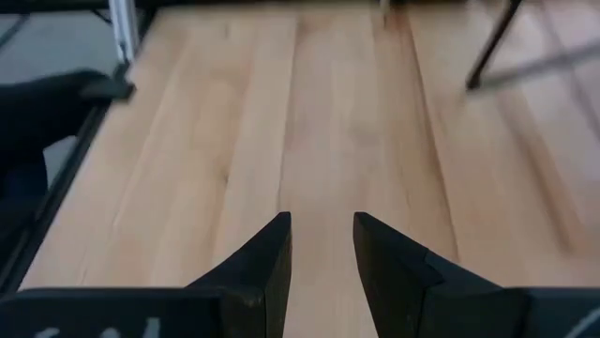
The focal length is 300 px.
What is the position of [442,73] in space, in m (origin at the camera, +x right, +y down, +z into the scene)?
(0.151, -0.101, 0.316)

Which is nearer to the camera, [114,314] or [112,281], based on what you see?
[114,314]

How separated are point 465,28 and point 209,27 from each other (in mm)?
314

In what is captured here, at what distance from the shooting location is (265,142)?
288mm

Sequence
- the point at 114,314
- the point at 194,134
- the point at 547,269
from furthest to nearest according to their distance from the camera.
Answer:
the point at 194,134 → the point at 547,269 → the point at 114,314

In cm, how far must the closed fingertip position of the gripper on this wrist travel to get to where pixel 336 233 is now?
13.1

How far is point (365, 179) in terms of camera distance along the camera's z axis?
0.847 ft

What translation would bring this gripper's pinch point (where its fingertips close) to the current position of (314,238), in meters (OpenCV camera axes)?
(0.002, 0.034, 0.126)

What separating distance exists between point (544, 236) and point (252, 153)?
0.790 feet

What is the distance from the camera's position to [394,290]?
0.072 meters

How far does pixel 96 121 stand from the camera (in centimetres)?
32.2

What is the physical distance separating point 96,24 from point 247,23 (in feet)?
0.720

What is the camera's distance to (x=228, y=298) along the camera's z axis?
40 mm

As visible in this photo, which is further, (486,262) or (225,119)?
(225,119)

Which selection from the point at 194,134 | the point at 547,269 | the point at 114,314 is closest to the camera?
the point at 114,314

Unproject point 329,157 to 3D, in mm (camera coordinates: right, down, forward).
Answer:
(28, -12, 273)

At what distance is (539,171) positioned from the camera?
0.816ft

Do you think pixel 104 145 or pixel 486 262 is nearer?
pixel 486 262

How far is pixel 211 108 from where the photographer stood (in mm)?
317

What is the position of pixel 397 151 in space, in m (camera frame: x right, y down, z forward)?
(0.089, -0.017, 0.270)

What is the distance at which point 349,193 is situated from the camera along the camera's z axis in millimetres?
252

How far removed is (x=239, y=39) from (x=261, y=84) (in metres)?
0.088

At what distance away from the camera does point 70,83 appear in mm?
346

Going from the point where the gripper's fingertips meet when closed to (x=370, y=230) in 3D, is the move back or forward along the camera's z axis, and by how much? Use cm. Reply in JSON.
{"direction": "back", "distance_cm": 2.1}

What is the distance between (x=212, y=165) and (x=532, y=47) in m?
0.360

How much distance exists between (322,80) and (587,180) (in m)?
0.246

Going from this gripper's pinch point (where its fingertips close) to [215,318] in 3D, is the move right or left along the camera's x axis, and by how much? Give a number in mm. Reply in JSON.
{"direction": "left", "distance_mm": 20}
